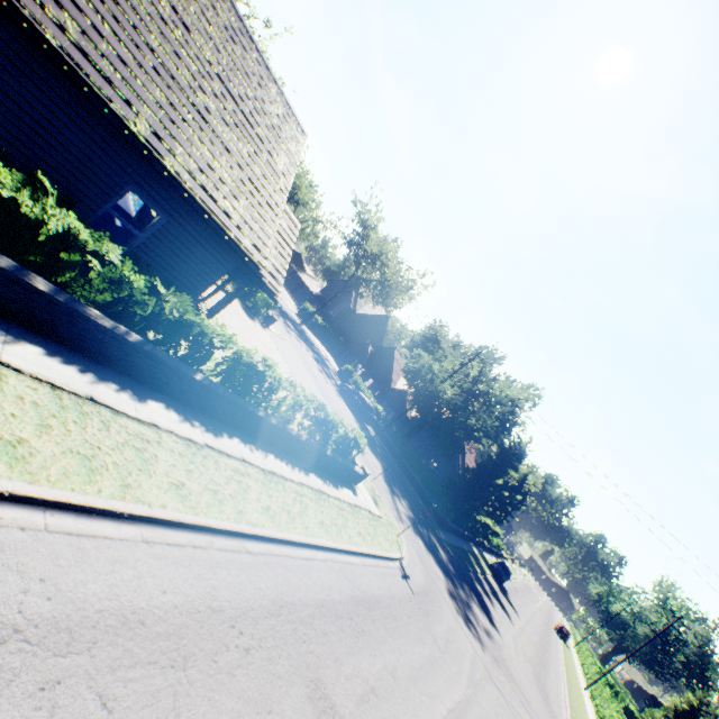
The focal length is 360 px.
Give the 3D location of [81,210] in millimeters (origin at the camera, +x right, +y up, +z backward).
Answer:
(-6266, 3355, -8102)

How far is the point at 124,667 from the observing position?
4.05m

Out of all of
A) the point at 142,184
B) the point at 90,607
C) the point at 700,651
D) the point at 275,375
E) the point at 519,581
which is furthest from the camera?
the point at 700,651

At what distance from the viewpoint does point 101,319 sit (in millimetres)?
6863

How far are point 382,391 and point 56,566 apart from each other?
4535 cm

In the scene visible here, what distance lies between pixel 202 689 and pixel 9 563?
9.18ft

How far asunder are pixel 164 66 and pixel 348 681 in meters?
13.9

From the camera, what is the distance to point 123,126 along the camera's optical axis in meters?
7.45

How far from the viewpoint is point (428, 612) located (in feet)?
44.4

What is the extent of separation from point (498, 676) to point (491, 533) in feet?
96.2

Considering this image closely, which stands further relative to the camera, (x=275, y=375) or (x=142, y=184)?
(x=275, y=375)

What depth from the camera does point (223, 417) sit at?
32.5 ft

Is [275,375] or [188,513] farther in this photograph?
[275,375]

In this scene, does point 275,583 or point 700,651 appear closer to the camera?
point 275,583

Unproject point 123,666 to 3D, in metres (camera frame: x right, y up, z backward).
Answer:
(-2.67, -3.47, -4.05)

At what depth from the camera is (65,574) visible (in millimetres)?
4203

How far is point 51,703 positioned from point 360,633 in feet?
22.5

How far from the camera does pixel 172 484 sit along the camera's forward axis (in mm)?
6527

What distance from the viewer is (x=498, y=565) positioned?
36.9 meters

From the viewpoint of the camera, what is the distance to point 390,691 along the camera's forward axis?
26.4ft

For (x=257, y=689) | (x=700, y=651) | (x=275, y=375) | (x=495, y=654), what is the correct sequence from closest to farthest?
(x=257, y=689) → (x=275, y=375) → (x=495, y=654) → (x=700, y=651)

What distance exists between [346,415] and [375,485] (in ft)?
28.1

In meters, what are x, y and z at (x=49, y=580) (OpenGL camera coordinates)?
(-3.47, -2.48, -4.04)
